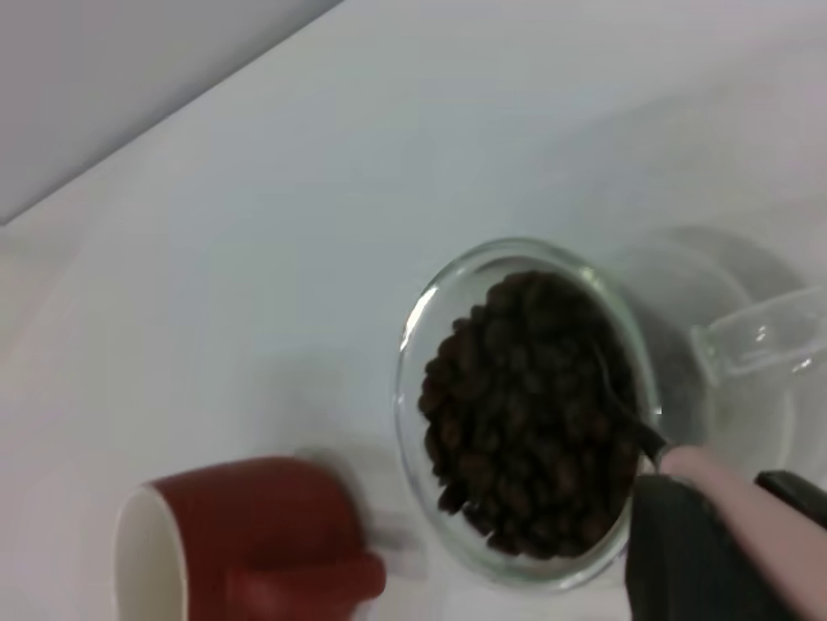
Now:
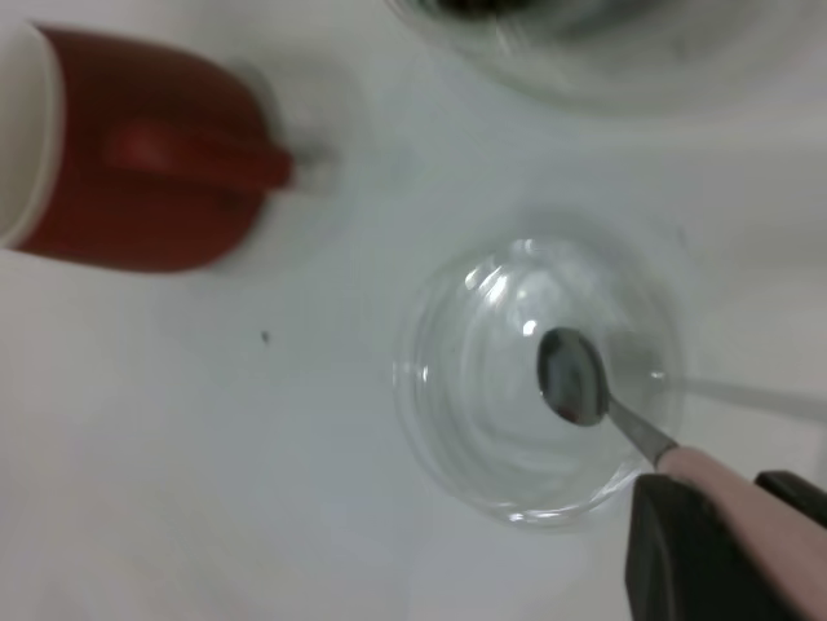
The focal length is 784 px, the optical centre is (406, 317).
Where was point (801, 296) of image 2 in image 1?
out of view
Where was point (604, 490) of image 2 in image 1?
out of view
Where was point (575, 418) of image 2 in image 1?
out of view
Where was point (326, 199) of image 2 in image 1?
[417, 583]
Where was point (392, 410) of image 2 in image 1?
out of view
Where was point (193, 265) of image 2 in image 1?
out of view
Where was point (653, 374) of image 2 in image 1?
out of view
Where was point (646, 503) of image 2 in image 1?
on the gripper
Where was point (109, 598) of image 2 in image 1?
out of view
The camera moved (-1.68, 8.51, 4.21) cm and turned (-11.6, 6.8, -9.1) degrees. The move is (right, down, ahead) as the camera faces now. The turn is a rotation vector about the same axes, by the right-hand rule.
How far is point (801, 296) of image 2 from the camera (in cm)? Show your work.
Same point in image 1: out of view, so can't triangulate
Estimated depth ≈ 19.1 cm
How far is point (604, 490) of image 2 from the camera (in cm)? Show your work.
Same point in image 1: out of view, so can't triangulate
Estimated depth ≈ 22.3 cm
